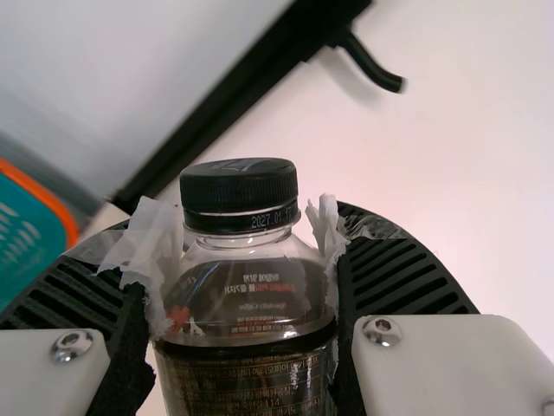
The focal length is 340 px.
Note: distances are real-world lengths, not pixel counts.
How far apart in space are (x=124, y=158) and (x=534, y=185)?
1.646 feet

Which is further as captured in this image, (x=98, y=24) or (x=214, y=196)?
(x=98, y=24)

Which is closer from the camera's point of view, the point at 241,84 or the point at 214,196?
the point at 214,196

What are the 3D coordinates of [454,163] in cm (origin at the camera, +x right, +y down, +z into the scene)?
(19.5, -4.3, 37.0)

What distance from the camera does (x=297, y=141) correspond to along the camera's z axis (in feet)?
1.276

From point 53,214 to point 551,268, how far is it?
1.973 ft

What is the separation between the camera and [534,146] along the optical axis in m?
0.340

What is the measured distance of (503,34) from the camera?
0.937 feet

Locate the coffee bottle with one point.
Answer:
(247, 299)

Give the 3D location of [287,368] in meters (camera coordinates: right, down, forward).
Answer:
(0.003, 0.044, 0.089)

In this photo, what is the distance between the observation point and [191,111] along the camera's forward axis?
1.269ft

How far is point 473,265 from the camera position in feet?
1.519

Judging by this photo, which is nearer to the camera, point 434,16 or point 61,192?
point 434,16

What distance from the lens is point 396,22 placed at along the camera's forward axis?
293 millimetres

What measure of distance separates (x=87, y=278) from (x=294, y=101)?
1.002ft

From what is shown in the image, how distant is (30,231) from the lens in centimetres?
36.1

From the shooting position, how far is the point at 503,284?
47.4 centimetres

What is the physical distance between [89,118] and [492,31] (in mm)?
447
